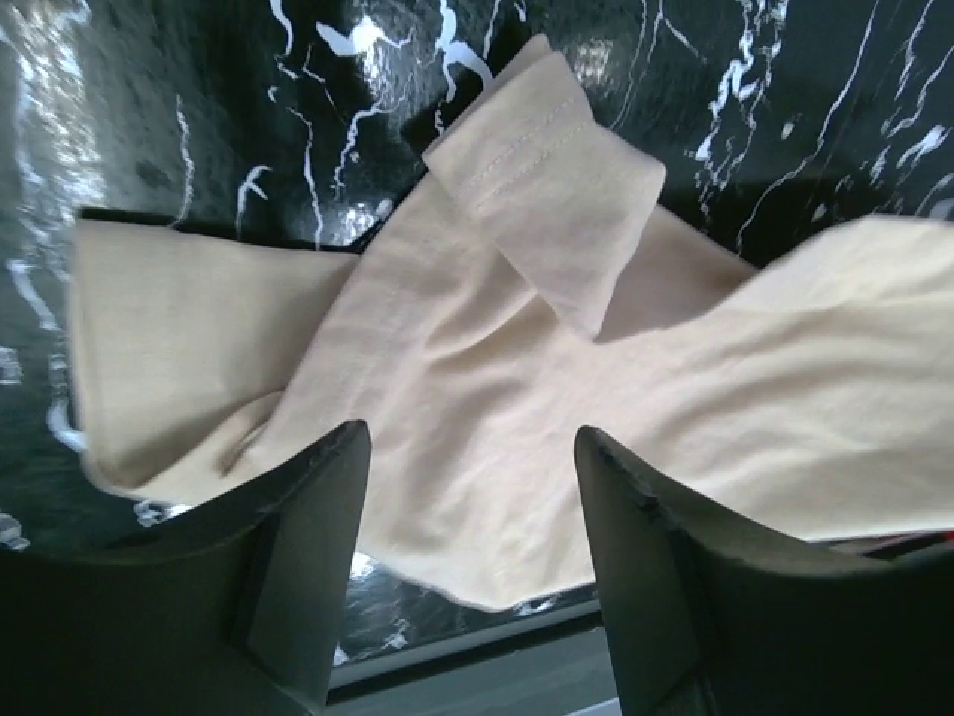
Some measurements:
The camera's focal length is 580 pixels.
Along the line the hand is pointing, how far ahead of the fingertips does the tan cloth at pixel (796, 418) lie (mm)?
approximately 91 mm
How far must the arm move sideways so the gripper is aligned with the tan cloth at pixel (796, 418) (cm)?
16.6 cm to the right
